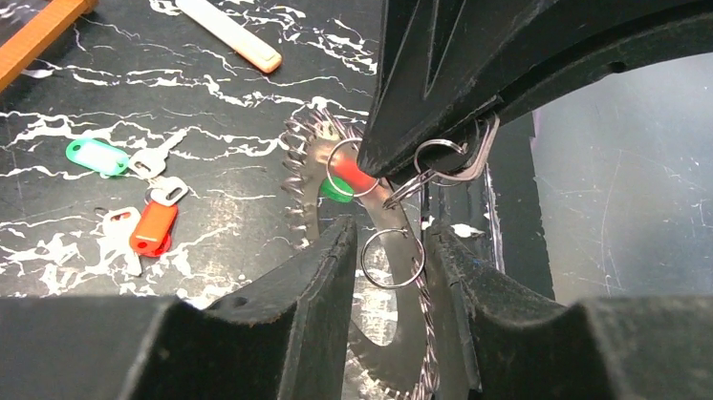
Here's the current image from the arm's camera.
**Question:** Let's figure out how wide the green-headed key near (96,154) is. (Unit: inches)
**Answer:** I'd estimate 0.9in.

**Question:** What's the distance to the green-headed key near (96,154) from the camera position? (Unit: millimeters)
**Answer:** 323mm, roughly.

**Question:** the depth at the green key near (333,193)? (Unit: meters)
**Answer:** 0.366m or so.

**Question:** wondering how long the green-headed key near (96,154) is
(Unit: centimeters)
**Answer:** That's around 5.1cm.

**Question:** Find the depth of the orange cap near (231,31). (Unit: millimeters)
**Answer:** Depth: 397mm.

